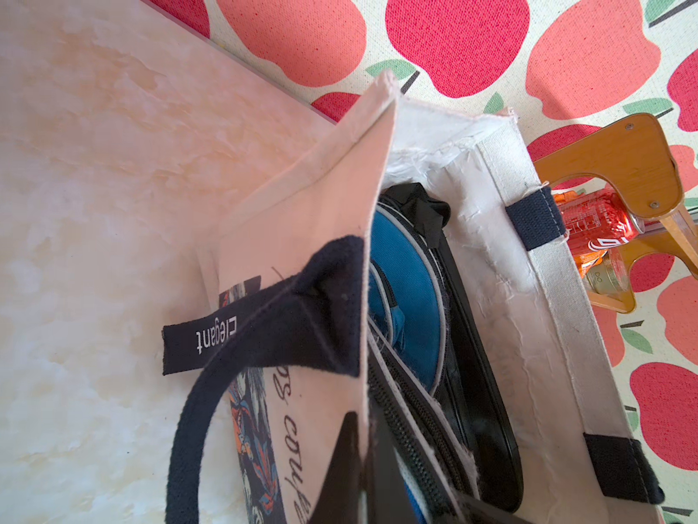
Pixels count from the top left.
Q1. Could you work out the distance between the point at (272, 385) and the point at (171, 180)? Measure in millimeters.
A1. I get 253 mm.

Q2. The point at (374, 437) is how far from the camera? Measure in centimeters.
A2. Close to 8 cm.

